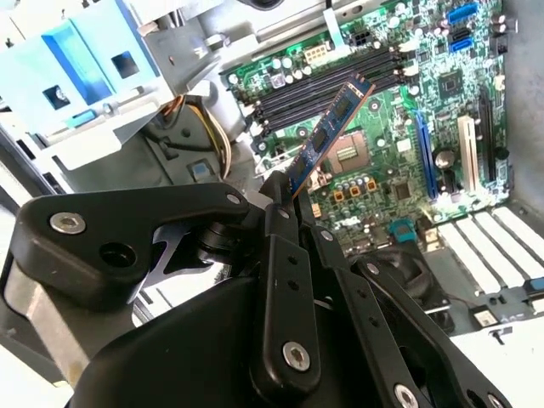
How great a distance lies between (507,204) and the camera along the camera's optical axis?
38.2 cm

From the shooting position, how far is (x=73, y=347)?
6.1 centimetres

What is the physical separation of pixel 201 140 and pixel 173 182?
62 mm

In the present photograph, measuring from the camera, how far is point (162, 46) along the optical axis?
0.192m

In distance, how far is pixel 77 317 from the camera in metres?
0.064

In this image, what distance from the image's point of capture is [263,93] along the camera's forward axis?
0.322 m

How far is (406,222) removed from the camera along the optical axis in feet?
1.282

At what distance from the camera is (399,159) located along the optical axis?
14.04 inches

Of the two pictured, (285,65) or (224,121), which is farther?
(224,121)

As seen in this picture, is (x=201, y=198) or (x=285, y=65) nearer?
(x=201, y=198)

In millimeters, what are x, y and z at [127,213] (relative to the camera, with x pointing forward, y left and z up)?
(81, 35, -3)

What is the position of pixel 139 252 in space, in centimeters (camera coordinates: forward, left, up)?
(7.3, 2.8, -1.1)

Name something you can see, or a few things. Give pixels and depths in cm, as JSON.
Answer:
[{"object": "stick", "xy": [331, 128], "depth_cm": 13.6}]

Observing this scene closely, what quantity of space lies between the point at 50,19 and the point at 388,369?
20.9 centimetres

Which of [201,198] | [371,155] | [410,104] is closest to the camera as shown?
[201,198]

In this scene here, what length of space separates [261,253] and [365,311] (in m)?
0.031

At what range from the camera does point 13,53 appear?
165 mm

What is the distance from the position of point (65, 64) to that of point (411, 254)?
1.042ft
